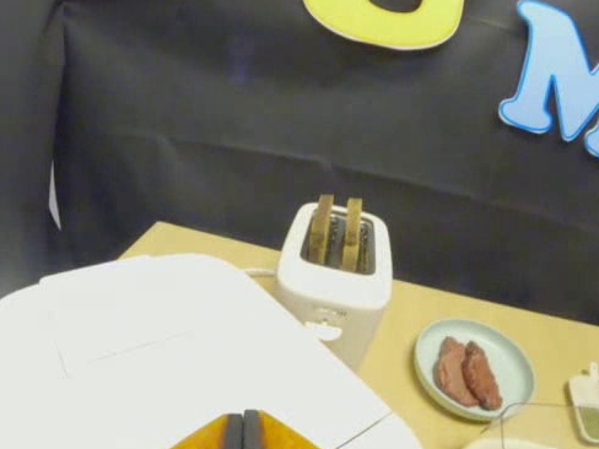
Query: Depth-wise, point (312, 226) or point (134, 114): which comes first? Use a full sentence.
Result: Of point (312, 226) and point (134, 114), nearest the camera position is point (312, 226).
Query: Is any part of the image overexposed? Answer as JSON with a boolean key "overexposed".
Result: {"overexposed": true}
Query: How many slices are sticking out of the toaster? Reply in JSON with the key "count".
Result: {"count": 2}
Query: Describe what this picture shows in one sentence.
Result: A white toaster with bread-like slices in it stands on a light wooden table beside a pale plate holding reddish-brown pieces that look like meat, with a large white object in the foreground and a dark cloth backdrop with colourful letters behind.
Query: Which is closer: point (494, 216), the toaster at (335, 276)? Use a full sentence.
Result: For point (494, 216) versus the toaster at (335, 276), closer to the camera is the toaster at (335, 276).
